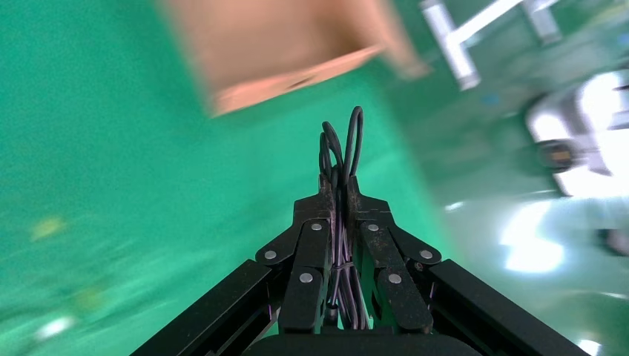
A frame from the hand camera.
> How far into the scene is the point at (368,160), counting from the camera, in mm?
About 378 millimeters from the camera.
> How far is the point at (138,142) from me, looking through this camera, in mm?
Depth: 279 millimeters.
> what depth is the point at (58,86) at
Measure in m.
I'd say 0.259 meters.
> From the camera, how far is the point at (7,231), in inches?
I'd say 9.0 inches.
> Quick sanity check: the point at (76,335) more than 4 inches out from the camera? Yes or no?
Yes.
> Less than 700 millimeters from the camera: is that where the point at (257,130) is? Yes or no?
Yes.
